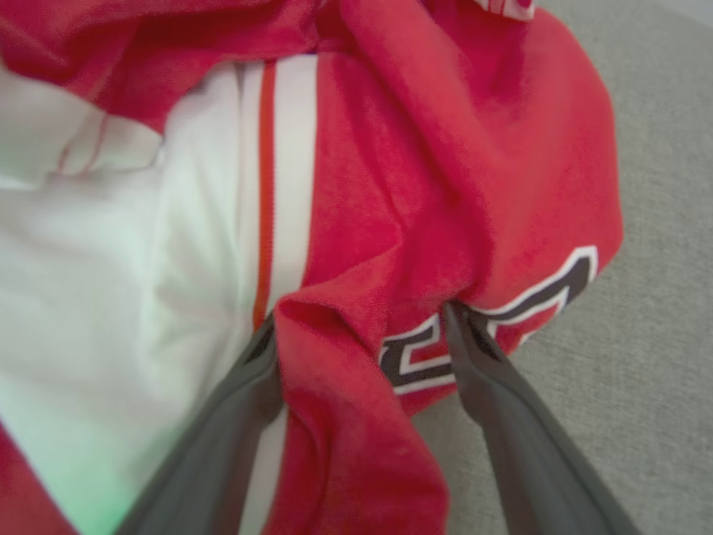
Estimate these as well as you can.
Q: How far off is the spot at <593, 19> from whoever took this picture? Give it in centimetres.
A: 18.0 centimetres
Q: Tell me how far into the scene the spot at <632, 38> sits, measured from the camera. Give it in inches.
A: 7.0 inches
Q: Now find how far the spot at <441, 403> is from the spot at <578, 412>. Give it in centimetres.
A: 4.2 centimetres
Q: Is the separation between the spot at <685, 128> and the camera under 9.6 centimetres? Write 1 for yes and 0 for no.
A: 0
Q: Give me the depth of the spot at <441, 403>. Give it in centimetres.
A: 9.9 centimetres
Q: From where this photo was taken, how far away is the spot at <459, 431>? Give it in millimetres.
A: 98 millimetres
